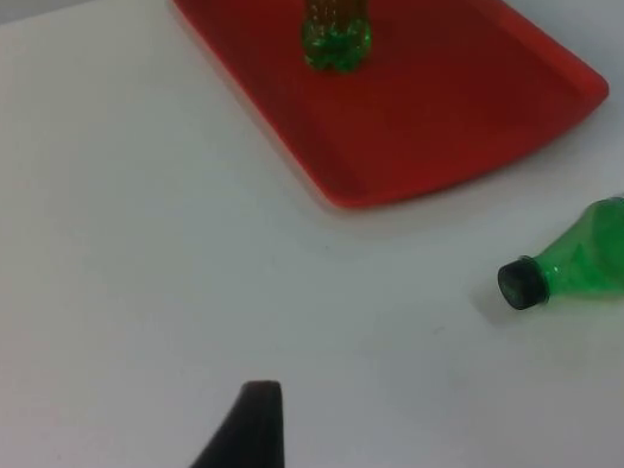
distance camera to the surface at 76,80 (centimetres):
64
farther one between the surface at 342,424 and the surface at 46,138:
surface at 46,138
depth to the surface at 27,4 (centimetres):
69
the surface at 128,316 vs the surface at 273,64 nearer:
surface at 128,316
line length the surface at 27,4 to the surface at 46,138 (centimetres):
18
